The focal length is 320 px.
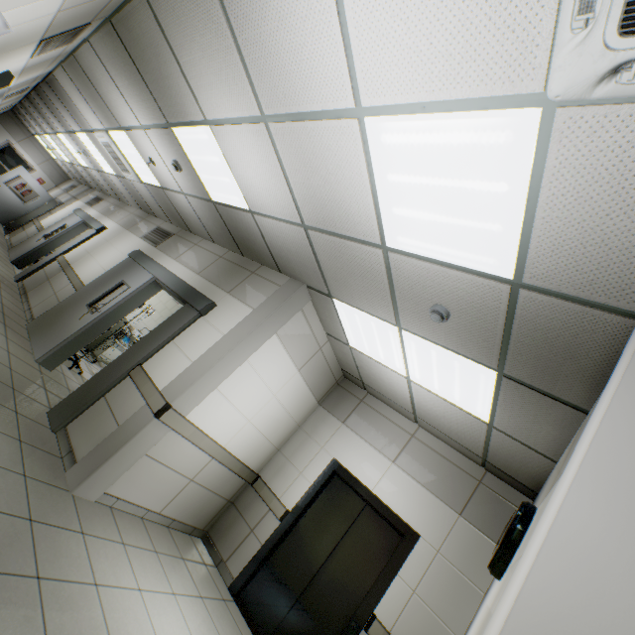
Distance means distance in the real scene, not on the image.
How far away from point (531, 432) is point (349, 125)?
299cm

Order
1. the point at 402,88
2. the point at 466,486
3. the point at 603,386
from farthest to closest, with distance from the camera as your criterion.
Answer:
1. the point at 466,486
2. the point at 603,386
3. the point at 402,88

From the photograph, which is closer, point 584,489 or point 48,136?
point 584,489

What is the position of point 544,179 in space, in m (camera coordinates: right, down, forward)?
(1.05, -0.64, 1.47)

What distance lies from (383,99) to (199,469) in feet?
14.6

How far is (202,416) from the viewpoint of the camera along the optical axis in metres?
3.88

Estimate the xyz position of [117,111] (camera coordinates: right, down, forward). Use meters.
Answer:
(-2.98, -3.07, 4.74)

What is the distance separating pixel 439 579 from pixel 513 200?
4.11 meters

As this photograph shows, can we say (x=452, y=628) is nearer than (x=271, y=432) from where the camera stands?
Yes

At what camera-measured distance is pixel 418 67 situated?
5.01ft

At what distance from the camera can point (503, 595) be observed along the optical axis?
3.53 feet

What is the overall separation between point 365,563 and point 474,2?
202 inches

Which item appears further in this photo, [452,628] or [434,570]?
[434,570]

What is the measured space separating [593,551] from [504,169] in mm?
1554

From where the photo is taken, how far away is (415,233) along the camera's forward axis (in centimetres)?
225

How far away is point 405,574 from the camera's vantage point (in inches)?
147

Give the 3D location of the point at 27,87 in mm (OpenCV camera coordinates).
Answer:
(-6270, -4962, 6859)

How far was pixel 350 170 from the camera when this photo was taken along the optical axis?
7.46 feet

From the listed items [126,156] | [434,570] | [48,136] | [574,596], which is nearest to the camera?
[574,596]

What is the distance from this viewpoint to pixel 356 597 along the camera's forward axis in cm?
380

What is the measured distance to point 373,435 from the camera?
4.95 m

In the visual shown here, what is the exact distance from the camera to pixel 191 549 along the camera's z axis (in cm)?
418

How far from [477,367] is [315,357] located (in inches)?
104
